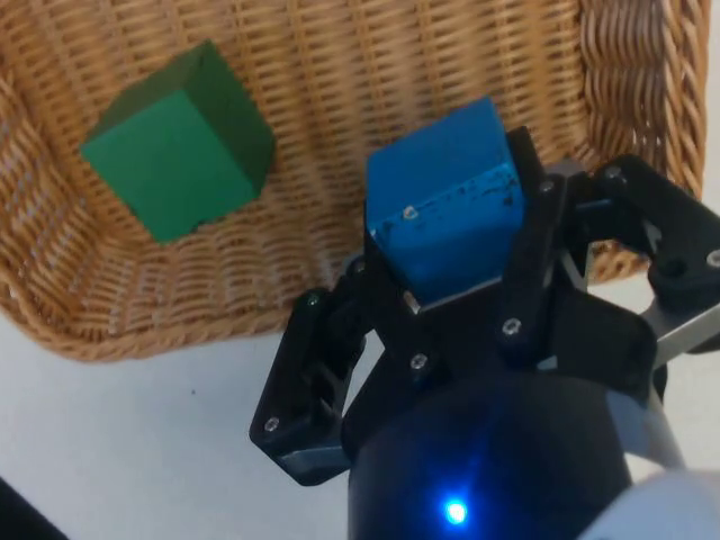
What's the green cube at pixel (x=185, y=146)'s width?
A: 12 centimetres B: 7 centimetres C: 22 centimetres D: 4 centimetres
B
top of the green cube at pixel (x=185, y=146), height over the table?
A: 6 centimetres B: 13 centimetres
A
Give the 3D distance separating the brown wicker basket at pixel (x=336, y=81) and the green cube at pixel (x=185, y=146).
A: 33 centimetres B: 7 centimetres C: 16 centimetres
B
